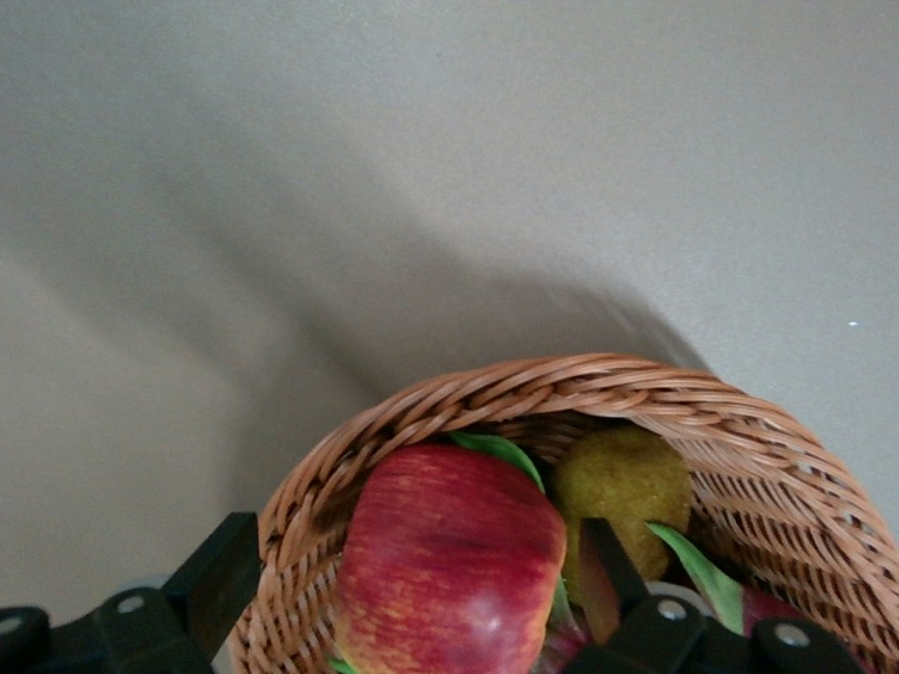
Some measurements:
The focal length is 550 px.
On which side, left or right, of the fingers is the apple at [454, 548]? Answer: right
